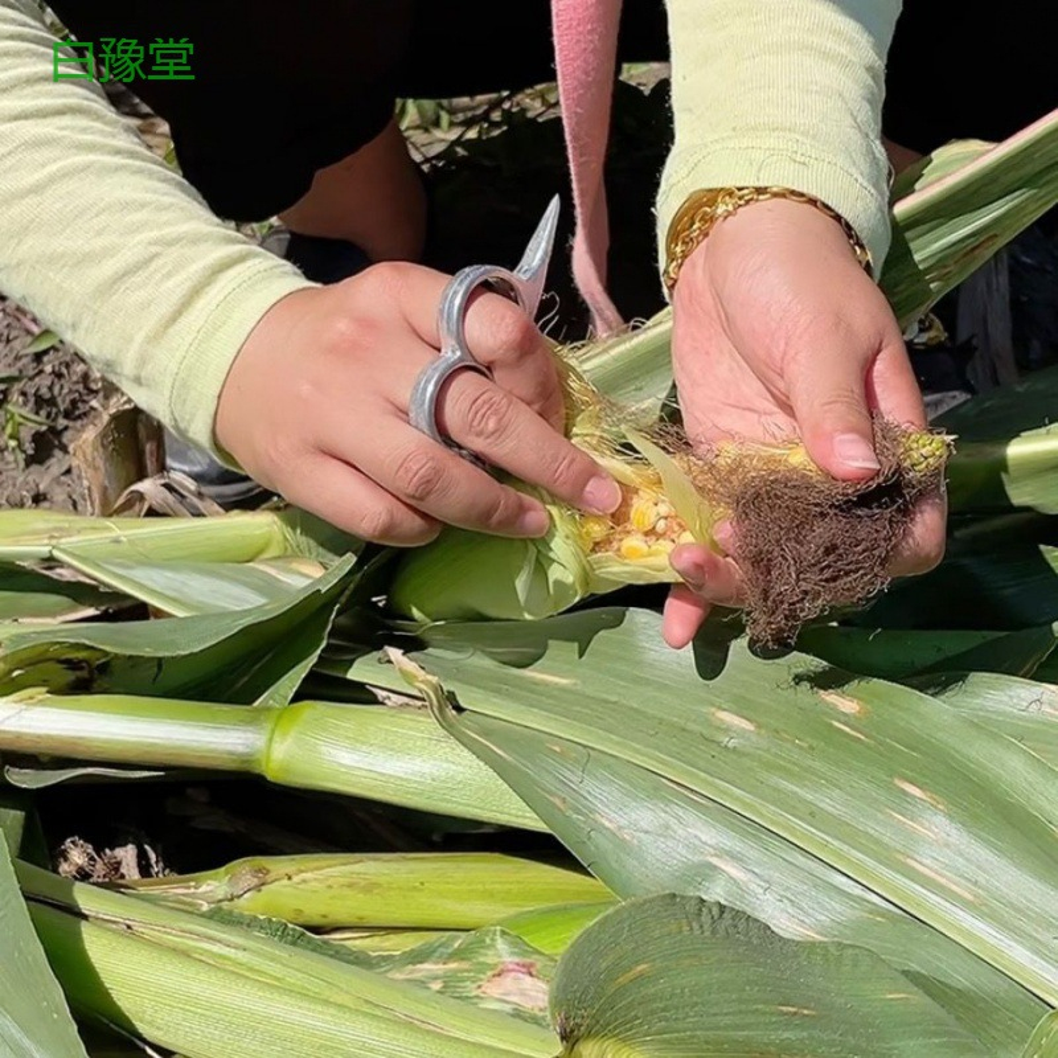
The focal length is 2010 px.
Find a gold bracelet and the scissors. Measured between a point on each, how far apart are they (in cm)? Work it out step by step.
Gold bracelet: at (729, 204), depth ≈ 68.1 cm
Scissors: at (456, 318), depth ≈ 64.5 cm
Gap in the image plane ≈ 10.0 cm
Depth gap = 68.1 − 64.5 = 3.6 cm
Straight-line distance = √(gap in the image plane² + depth gap²) = √(10.0² + 3.6²) = 10.6 cm
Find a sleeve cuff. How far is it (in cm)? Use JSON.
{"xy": [776, 175], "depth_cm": 66.9}
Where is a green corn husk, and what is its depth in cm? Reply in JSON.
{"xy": [595, 540], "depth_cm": 67.6}
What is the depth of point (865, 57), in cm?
70.2
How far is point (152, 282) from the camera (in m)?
0.69
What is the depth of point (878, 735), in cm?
63.4
